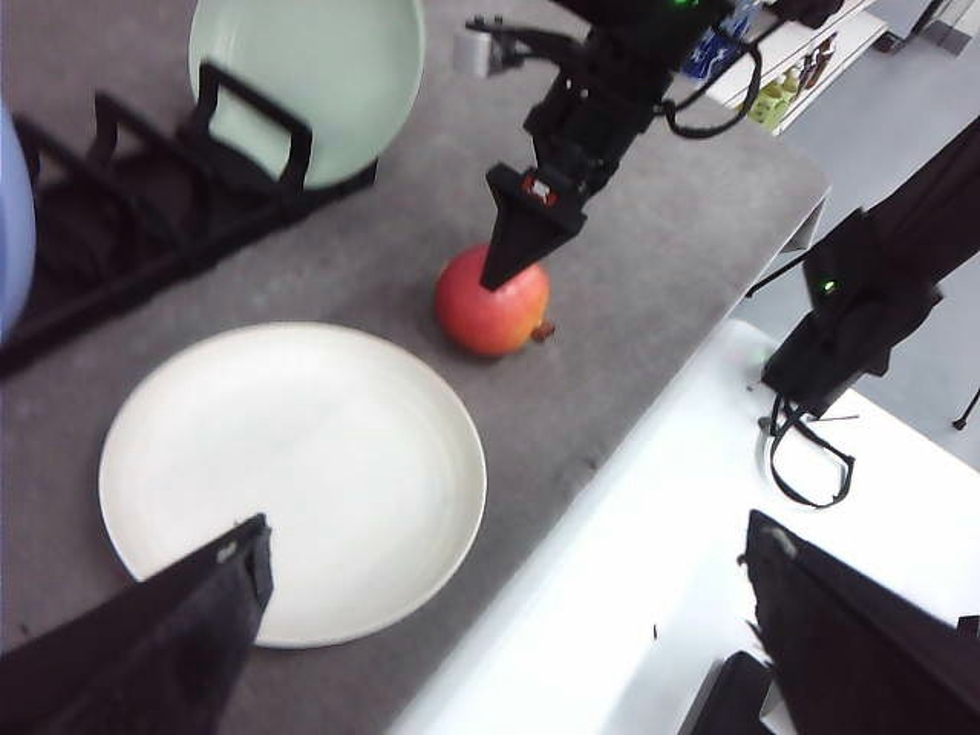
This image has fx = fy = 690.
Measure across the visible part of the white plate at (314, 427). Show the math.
True size ≈ 20.3 cm
Opposite edges: (135, 391), (458, 564)
Size in pixels = √((458 − 135)² + (564 − 391)²) = 366 px
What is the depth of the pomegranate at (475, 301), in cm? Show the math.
True size ≈ 8.1 cm
Opposite edges: (435, 305), (549, 294)
Size in pixels = √((549 − 435)² + (305 − 294)²) = 115 px
Depth = focal length × true size / size in pixels = 690 × 8.1 / 115 = 48.6 cm
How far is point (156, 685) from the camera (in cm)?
8.7
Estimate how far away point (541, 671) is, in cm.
37.8
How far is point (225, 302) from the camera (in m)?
0.475
